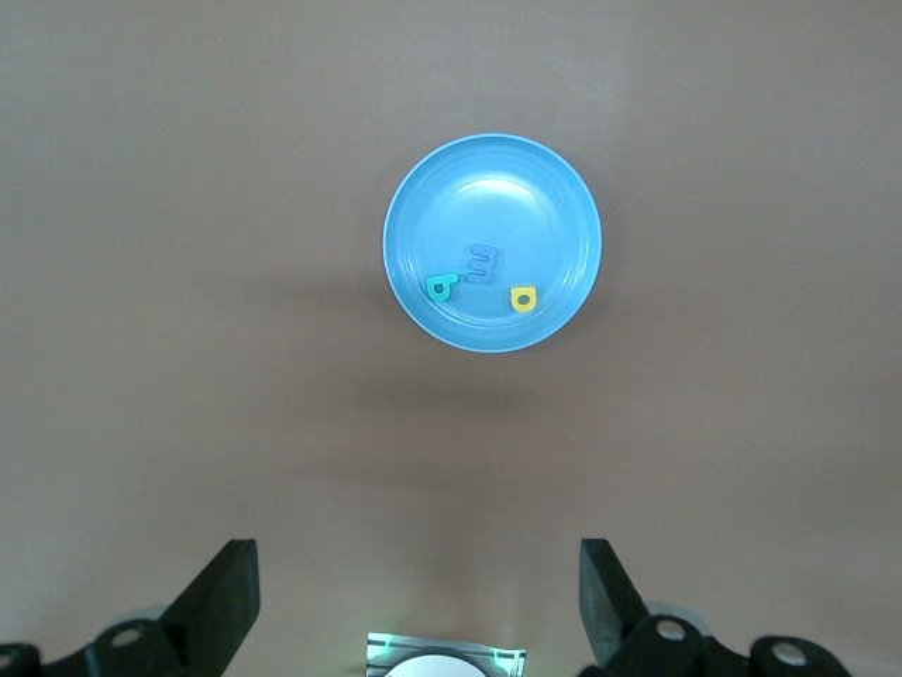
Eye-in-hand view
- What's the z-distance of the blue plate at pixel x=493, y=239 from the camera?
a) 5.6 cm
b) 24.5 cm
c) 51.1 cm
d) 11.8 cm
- c
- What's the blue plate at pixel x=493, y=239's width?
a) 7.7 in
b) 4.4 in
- a
